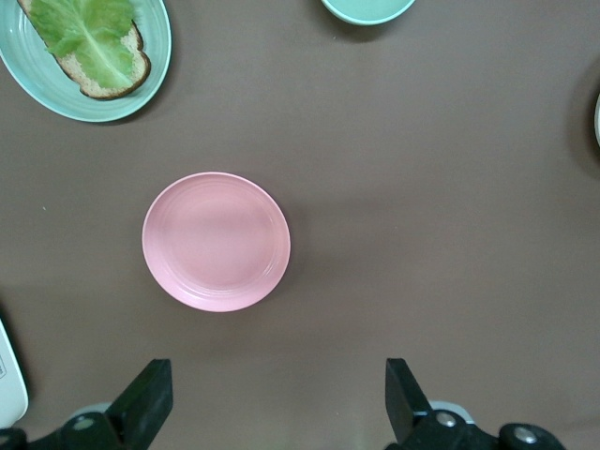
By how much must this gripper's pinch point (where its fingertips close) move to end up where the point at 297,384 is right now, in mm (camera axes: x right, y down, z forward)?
(2, 188, 418)

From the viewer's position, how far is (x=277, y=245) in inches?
20.29

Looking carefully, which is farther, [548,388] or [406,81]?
[548,388]

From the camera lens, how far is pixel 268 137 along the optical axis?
1.584ft

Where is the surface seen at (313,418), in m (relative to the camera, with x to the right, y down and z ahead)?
(0.018, 0.315, 0.600)

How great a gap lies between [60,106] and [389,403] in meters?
0.50

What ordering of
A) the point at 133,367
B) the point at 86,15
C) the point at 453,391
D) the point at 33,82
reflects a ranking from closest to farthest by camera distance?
1. the point at 86,15
2. the point at 33,82
3. the point at 133,367
4. the point at 453,391

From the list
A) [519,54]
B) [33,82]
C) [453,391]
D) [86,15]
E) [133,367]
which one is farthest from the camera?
[453,391]

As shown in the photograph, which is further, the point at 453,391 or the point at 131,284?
the point at 453,391

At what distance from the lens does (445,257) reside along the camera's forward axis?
1.762 ft

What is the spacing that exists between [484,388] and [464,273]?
215 millimetres

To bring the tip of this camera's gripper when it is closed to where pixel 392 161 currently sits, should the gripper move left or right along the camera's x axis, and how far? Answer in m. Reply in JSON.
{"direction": "right", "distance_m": 0.133}

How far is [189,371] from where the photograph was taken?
1.863 ft

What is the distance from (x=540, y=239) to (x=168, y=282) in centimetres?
54.7

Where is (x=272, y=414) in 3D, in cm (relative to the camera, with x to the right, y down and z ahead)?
(-5.0, 30.6, 59.5)

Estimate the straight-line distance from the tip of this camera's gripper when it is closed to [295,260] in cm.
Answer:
36.5

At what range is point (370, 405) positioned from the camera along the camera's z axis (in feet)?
1.97

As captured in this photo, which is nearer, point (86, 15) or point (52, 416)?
point (86, 15)

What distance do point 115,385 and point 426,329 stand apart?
49.6 centimetres

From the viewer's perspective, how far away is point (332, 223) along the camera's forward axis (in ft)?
1.70

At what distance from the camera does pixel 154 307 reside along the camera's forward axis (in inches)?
21.17

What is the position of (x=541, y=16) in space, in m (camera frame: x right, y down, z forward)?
(0.304, -0.271, 0.459)

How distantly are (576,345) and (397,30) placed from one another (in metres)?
0.56

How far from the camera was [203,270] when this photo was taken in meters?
0.53

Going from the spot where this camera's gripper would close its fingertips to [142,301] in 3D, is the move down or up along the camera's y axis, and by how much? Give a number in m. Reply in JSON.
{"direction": "down", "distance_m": 0.045}

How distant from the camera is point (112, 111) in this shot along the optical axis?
0.45 m

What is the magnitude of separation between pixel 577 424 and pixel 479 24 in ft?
2.21
